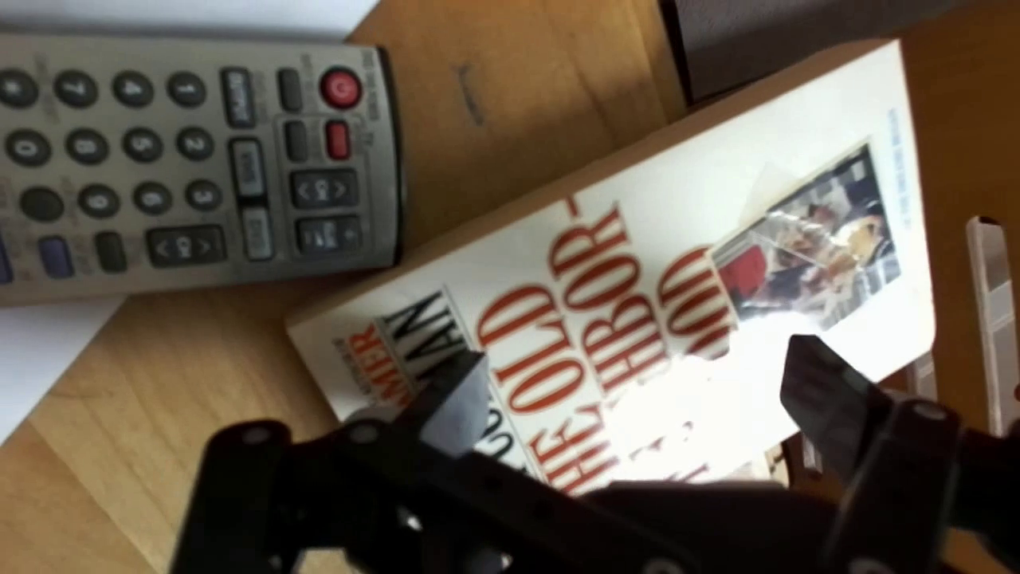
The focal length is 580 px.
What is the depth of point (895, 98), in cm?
16.3
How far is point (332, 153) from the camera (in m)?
0.128
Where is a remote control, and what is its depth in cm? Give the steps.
Position in the image: (200, 156)
Edge pixels: (202, 40), (202, 285)
Size in the image = 285 − 40 = 245 px
True size ≈ 5.0 cm
Depth = focal length × true size ÷ size in the image = 580 × 5.0 ÷ 245 = 11.8 cm
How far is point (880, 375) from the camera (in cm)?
19.3
